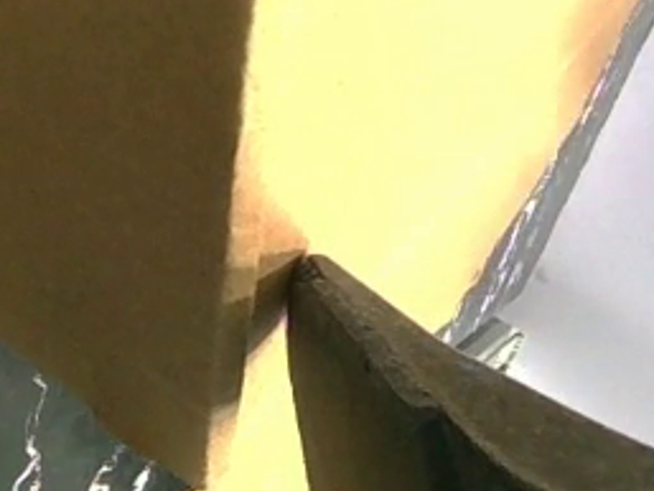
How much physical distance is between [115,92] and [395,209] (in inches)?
2.74

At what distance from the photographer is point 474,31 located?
0.17 meters

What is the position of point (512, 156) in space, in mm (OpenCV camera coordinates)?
(39, -20, 248)

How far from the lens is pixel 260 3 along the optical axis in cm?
9.6

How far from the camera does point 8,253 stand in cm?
14.7

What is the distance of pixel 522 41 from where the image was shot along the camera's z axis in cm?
20.0

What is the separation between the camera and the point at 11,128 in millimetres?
128

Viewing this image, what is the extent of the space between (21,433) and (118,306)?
9.1cm

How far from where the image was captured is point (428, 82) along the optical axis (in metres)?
0.16

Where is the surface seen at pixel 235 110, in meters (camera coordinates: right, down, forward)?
(-0.009, -0.013, 0.105)

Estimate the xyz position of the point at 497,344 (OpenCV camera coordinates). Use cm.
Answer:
(10.8, 6.4, 77.4)

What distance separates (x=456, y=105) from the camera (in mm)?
178

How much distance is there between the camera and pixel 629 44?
695 mm

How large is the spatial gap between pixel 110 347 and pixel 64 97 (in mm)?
38

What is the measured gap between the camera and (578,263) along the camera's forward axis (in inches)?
30.86

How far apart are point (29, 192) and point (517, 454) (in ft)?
0.24
